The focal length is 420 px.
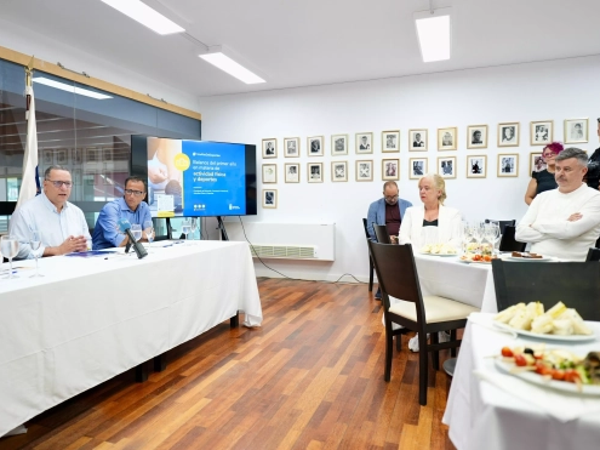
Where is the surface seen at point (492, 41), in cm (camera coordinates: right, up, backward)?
(203, 193, -444)

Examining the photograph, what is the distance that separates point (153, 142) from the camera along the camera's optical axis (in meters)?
5.31

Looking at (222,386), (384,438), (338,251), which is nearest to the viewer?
(384,438)

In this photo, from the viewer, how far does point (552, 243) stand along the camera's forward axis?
2747 mm

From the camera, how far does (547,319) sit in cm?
112

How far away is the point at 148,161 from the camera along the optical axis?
529 cm

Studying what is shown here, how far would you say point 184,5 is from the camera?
11.5 ft

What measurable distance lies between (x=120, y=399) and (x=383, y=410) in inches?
60.9

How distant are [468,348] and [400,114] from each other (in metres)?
5.01

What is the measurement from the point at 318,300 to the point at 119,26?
3579mm

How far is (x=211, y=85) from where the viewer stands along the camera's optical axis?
606cm

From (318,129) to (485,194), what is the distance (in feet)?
8.13

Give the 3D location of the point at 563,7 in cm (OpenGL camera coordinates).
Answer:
(227, 188, -366)

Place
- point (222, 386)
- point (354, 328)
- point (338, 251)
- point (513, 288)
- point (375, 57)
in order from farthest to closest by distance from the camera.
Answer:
point (338, 251) → point (375, 57) → point (354, 328) → point (222, 386) → point (513, 288)

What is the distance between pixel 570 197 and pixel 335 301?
2831mm

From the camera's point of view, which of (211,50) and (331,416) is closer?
(331,416)

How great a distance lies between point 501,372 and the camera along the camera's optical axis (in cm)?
89

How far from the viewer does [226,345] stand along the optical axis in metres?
3.41

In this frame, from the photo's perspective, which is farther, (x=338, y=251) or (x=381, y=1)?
(x=338, y=251)

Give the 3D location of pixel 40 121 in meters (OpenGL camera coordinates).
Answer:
(-2.62, 1.04, -4.15)

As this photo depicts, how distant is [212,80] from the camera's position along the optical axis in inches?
229

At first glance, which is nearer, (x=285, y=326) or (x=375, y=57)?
(x=285, y=326)

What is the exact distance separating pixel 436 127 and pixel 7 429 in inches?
212
